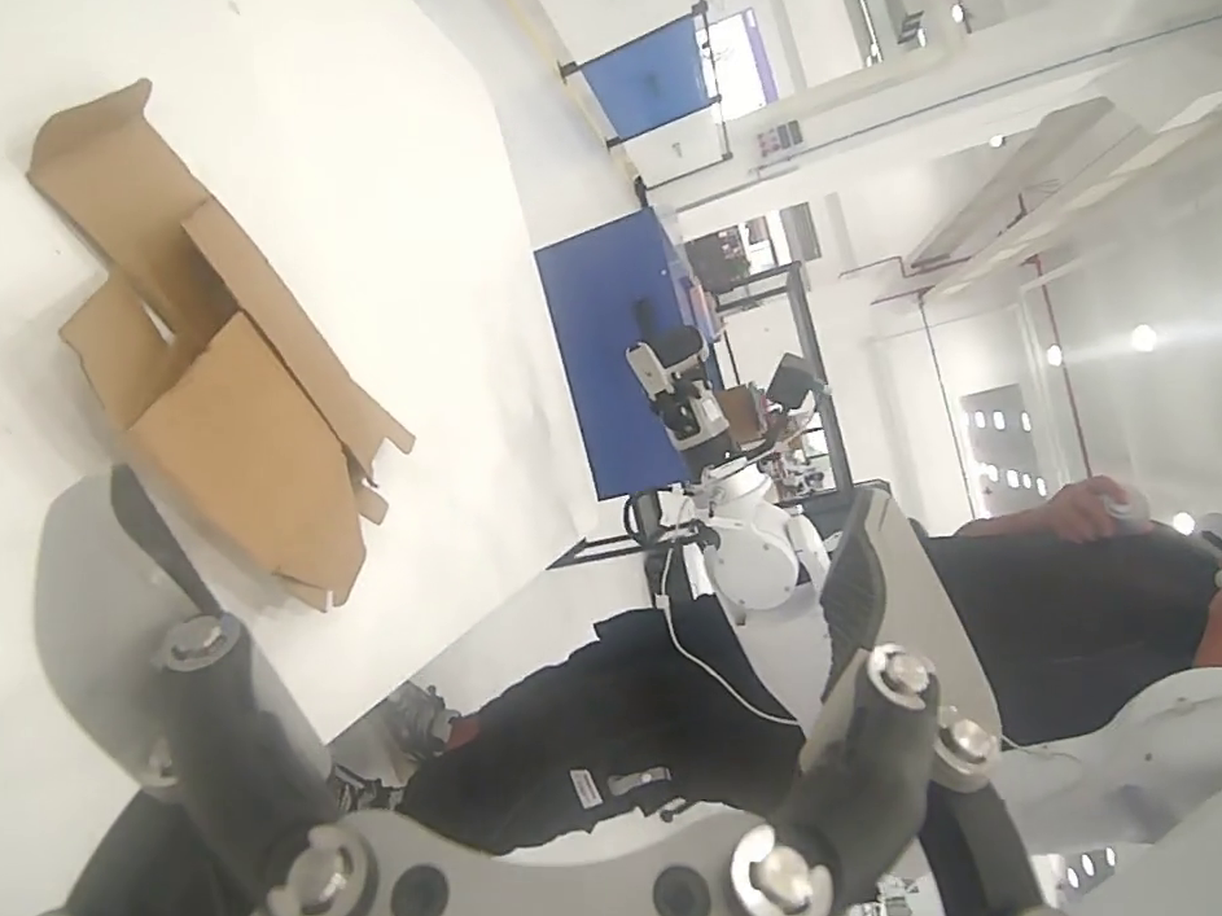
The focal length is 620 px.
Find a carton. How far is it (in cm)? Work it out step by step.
Pixel: (224, 367)
Endpoints: (39, 133), (361, 565)
Size in the image = sqrt((361 - 39)^2 + (565 - 133)^2) = 539 px
Real size: about 22.7 cm
Distance from the camera = focal length * real size / size in the image = 620 * 22.7 / 539 = 26.1 cm
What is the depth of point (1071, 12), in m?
4.400
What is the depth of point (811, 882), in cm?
5.9
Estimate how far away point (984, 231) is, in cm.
666.7
